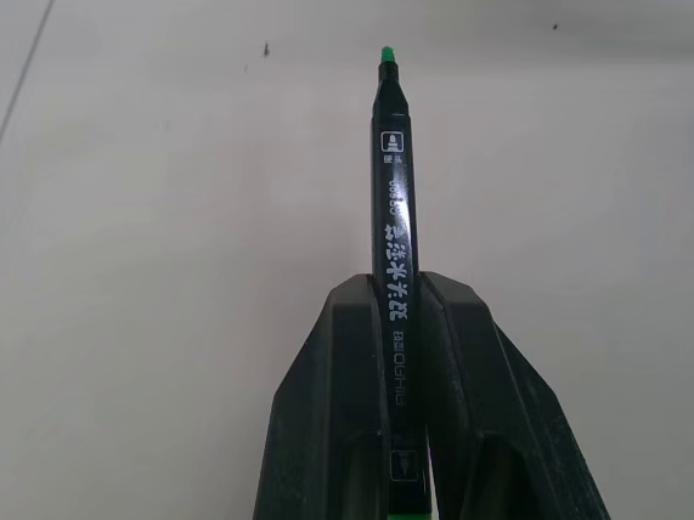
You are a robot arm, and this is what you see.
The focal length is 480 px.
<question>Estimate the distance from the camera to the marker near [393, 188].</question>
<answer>9.5 centimetres.</answer>
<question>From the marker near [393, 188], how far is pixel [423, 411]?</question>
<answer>4.2 centimetres.</answer>
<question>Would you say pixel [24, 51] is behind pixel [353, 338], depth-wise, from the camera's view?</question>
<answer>Yep.</answer>
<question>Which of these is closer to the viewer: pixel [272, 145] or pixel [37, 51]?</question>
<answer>Pixel [272, 145].</answer>
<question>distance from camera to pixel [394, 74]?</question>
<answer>10.8 centimetres.</answer>
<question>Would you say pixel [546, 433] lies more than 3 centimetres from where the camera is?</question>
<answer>Yep.</answer>
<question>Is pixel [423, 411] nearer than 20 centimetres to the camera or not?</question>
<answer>Yep.</answer>
